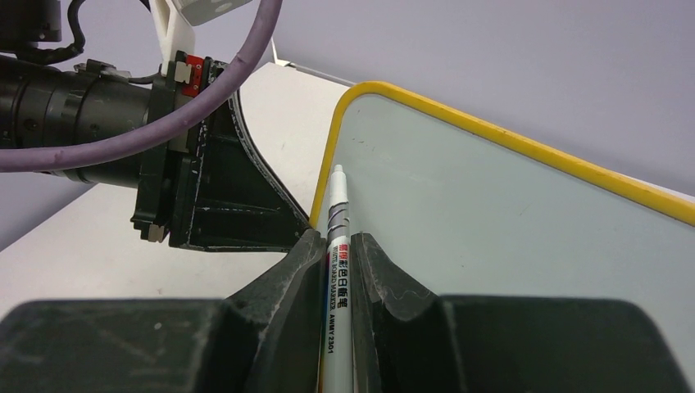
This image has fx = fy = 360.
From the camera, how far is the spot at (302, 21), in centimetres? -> 65.7
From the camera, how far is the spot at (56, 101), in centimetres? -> 16.6
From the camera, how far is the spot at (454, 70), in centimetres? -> 54.3
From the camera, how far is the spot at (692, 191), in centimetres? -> 45.6
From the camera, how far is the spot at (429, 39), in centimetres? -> 53.5
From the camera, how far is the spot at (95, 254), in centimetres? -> 44.2
